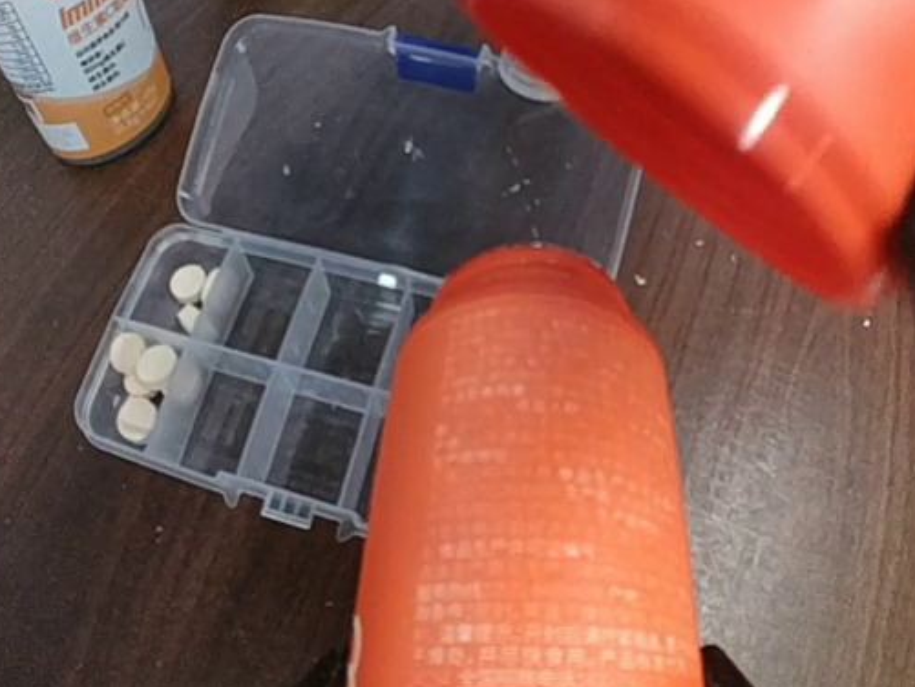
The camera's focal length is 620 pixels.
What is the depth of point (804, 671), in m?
0.146
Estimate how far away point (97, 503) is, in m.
0.138
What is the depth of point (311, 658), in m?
0.133
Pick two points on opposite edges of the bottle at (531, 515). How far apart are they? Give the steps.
True span ≈ 4.5 cm
Edges: (371, 515), (685, 515)
Apparent span = 685 - 371 = 314 px
